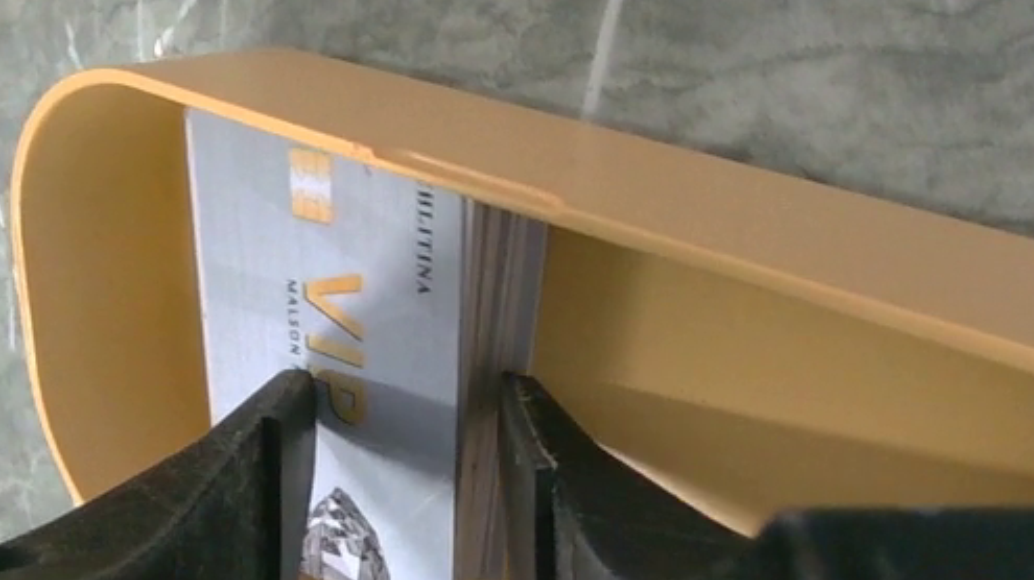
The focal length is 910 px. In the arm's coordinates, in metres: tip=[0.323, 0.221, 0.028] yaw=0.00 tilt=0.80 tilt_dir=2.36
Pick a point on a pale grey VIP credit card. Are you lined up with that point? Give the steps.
Pale grey VIP credit card: pixel (331, 238)
Spot straight below the gripper: (407, 395)
Error right in the image ≈ -0.005 m
Error up in the image ≈ 0.029 m
Image right, in the arm's axes = (cos(yaw), sin(yaw)) = (cos(0.00), sin(0.00)) = (1.000, 0.000)
Image up, in the arm's axes = (-sin(yaw), cos(yaw)) = (0.000, 1.000)
Move = error right · image right + error up · image up = -0.005 · (1.000, 0.000) + 0.029 · (0.000, 1.000) = (-0.005, 0.029) m
New position = tip + move = (0.323, 0.221) + (-0.005, 0.029) = (0.318, 0.250) m
Distance to move = √((-0.005)² + 0.029²) = 0.029 m
Lined up (within 0.02 m)? 0.029 ≥ 0.02, so no
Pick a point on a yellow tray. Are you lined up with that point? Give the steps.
Yellow tray: pixel (821, 347)
Spot straight below the gripper: (407, 395)
Error right in the image ≈ 0.059 m
Error up in the image ≈ 0.018 m
Image right, in the arm's axes = (cos(yaw), sin(yaw)) = (cos(0.00), sin(0.00)) = (1.000, 0.000)
Image up, in the arm's axes = (-sin(yaw), cos(yaw)) = (0.000, 1.000)
Move = error right · image right + error up · image up = 0.059 · (1.000, 0.000) + 0.018 · (0.000, 1.000) = (0.059, 0.018) m
New position = tip + move = (0.323, 0.221) + (0.059, 0.018) = (0.382, 0.239) m
Distance to move = √(0.059² + 0.018²) = 0.062 m
Lined up (within 0.02 m)? 0.062 ≥ 0.02, so no
